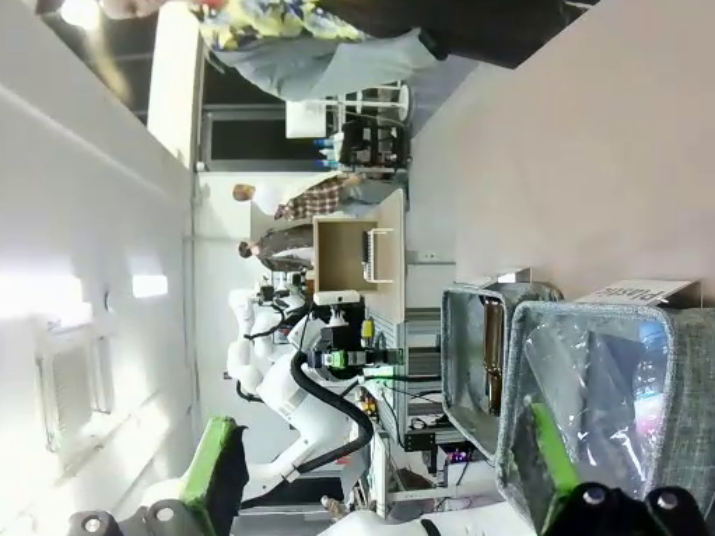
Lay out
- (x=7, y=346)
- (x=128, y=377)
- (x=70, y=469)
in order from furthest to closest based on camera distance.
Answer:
(x=128, y=377)
(x=70, y=469)
(x=7, y=346)

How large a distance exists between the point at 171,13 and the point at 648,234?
6.146m

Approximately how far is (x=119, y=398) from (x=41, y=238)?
1.402 m

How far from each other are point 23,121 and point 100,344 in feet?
5.164

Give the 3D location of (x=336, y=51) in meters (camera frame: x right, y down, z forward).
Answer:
(-0.057, -0.579, 1.271)

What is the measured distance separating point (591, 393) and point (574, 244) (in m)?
0.179

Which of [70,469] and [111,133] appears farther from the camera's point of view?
[111,133]

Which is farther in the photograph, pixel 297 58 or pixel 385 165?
pixel 385 165

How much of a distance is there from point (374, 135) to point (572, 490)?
16.230 ft

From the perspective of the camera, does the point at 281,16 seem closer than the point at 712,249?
No

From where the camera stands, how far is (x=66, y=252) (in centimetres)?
274.9

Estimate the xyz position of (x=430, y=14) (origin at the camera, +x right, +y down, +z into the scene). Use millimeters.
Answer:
(164, -579, 1053)

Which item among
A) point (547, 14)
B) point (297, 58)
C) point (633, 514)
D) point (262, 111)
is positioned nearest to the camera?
point (633, 514)

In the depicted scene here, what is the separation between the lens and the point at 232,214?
18.457ft

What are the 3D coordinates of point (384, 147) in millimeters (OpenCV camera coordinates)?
(255, -1165, 4811)

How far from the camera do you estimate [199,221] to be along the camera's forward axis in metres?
5.607

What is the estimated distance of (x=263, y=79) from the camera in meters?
1.345

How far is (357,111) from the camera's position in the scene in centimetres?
505.8

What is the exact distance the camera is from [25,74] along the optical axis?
2.196 m

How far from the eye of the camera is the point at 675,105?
380 mm

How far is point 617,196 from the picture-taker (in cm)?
48.2

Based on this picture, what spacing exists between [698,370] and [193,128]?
237.50 inches

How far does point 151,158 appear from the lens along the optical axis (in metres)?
4.525
